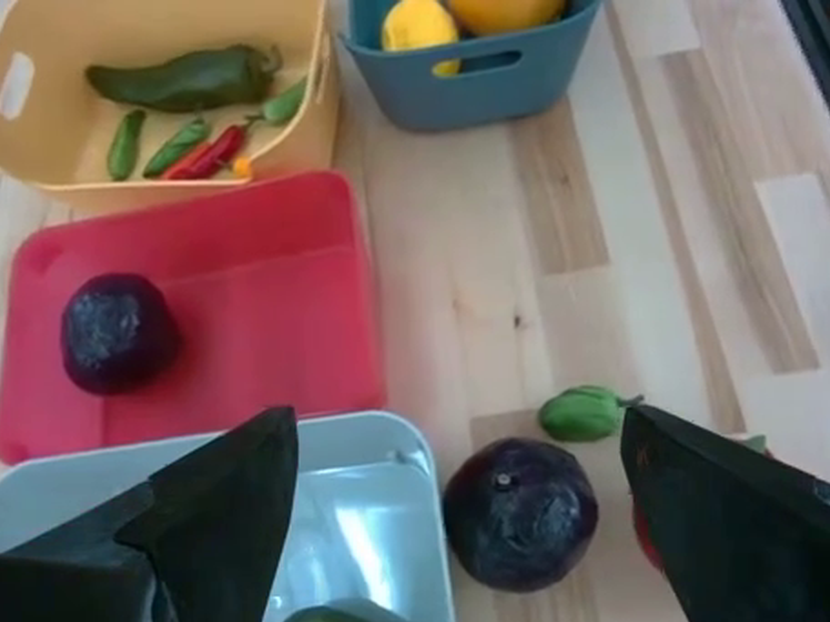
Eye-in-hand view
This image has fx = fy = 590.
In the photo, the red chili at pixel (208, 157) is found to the left of the gripper.
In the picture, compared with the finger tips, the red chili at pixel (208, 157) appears higher.
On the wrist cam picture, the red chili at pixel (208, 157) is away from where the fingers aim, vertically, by 3 centimeters up.
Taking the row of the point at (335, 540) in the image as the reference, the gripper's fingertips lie above it.
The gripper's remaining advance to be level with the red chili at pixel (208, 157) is 30 centimeters.
